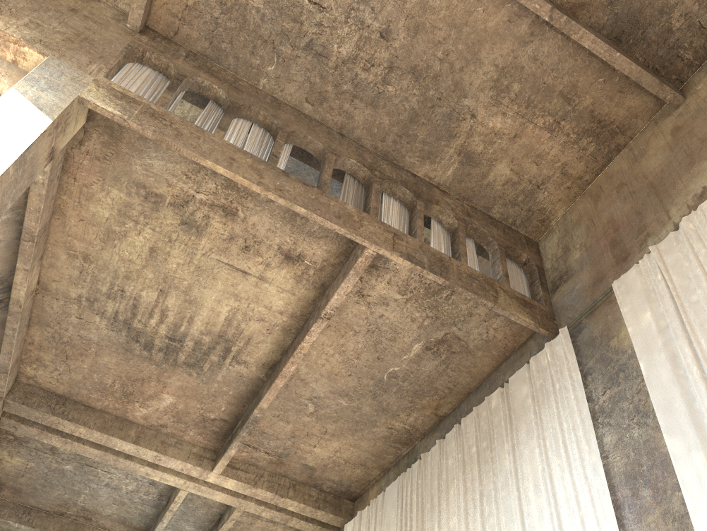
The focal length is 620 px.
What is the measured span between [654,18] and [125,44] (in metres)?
8.00

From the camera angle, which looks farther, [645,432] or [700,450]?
[645,432]

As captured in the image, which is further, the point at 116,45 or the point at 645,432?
the point at 116,45

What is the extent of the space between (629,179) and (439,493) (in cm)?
638

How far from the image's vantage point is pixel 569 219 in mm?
11742

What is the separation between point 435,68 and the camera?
10666 mm

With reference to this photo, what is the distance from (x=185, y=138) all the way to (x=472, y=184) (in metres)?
5.40

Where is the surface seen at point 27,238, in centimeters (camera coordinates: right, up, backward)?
(-514, 42, -994)

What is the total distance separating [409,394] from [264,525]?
6.60 meters

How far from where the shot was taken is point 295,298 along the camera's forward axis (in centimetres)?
1094

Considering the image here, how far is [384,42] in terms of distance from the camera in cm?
1049

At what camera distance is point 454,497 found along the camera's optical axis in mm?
10526

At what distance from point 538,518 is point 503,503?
0.89 meters

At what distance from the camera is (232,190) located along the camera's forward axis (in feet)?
32.0

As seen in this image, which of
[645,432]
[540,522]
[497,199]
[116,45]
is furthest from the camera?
[497,199]

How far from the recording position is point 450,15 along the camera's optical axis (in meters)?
10.2

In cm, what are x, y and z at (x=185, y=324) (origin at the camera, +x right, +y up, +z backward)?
(-314, -110, -1154)

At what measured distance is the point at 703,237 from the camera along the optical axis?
26.6ft

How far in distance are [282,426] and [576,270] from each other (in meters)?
6.80

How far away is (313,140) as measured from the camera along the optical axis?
10.8 metres

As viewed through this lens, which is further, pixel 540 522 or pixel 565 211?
pixel 565 211

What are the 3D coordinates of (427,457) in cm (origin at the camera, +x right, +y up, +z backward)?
(149, -384, -1211)

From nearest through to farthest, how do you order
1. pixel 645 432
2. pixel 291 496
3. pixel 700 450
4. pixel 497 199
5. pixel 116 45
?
pixel 700 450 → pixel 645 432 → pixel 116 45 → pixel 497 199 → pixel 291 496
